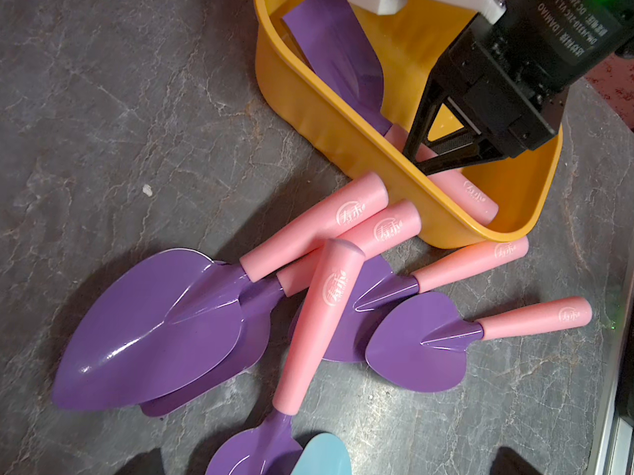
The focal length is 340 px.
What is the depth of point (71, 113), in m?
0.21
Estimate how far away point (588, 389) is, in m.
0.33
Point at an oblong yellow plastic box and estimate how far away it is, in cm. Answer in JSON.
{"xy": [409, 36], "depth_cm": 30.5}
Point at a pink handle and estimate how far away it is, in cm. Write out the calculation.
Location: (359, 199)
Edges: (244, 270), (384, 184)
Apparent size = sqrt((384 - 244)^2 + (270 - 184)^2) = 164 px
Actual size ≈ 10.2 cm
Distance from the camera = focal length * actual size / apparent size = 340 * 10.2 / 164 = 21.1 cm
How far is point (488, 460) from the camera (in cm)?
27.3
